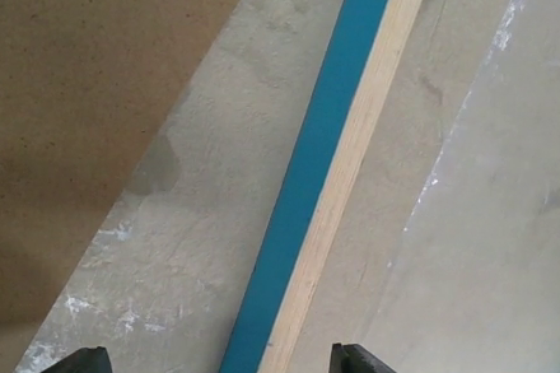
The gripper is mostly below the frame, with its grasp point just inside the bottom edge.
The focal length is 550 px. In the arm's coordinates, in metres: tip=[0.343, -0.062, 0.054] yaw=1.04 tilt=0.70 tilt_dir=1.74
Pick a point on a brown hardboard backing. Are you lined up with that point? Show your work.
Brown hardboard backing: pixel (97, 24)
Where the gripper would land, going straight down: (155, 297)
Offset right in the picture ~ -0.013 m
Offset up in the picture ~ 0.083 m
Picture right, in the arm's axes = (cos(yaw), sin(yaw)) = (cos(1.04), sin(1.04)) = (0.506, 0.862)
Picture up, in the arm's axes = (-sin(yaw), cos(yaw)) = (-0.862, 0.506)
Move = offset right * picture right + offset up * picture up = -0.013 * (0.506, 0.862) + 0.083 * (-0.862, 0.506) = (-0.078, 0.031) m
Goal = tip + move = (0.343, -0.062) + (-0.078, 0.031) = (0.265, -0.031) m
Length of the move = sqrt((-0.078)**2 + 0.031**2) = 0.084 m
Lined up (within 0.02 m)? 0.084 >= 0.02, so no
